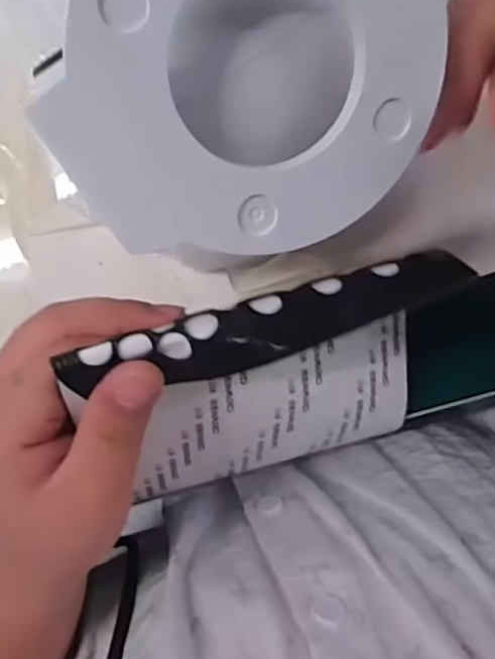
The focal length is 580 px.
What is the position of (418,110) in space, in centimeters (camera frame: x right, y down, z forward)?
(4.5, -5.8, 14.9)

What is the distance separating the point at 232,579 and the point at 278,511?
0.058 m

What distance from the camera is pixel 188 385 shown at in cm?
20.6

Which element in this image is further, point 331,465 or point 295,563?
point 331,465

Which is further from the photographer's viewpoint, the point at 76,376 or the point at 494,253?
the point at 494,253

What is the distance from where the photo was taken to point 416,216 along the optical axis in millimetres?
266

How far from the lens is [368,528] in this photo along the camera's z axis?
0.258m

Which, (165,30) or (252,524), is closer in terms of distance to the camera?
(165,30)

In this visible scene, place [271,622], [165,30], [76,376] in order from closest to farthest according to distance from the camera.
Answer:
[165,30] < [76,376] < [271,622]

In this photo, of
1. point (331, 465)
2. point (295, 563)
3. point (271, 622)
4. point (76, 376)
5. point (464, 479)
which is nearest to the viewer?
point (76, 376)

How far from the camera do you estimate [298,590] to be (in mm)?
231

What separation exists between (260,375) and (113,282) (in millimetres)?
91

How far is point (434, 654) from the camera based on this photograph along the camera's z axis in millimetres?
209

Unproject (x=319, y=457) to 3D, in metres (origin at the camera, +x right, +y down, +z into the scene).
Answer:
(0.040, 0.071, 0.329)

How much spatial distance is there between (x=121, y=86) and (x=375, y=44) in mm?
63

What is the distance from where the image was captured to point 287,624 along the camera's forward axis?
0.707 ft

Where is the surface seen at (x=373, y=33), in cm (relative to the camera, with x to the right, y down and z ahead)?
(3.1, -7.3, 13.8)

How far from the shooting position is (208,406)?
0.214 meters

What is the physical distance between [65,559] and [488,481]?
189mm

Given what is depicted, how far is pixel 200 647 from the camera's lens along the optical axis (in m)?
0.222

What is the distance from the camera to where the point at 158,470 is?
0.244 metres

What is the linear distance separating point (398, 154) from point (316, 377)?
0.327 ft

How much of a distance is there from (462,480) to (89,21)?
9.77 inches
